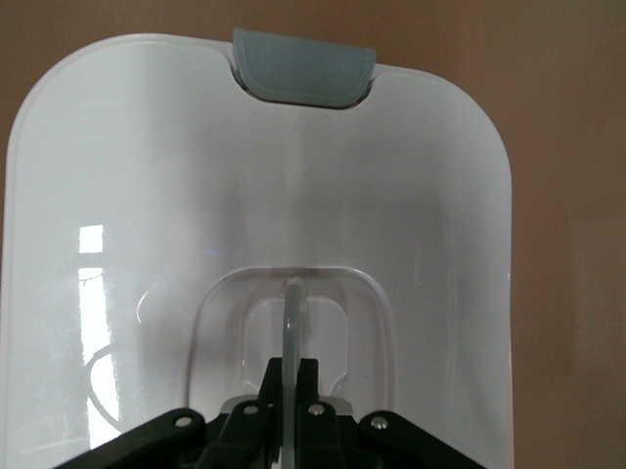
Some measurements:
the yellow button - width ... No yellow button in view.
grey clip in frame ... True.
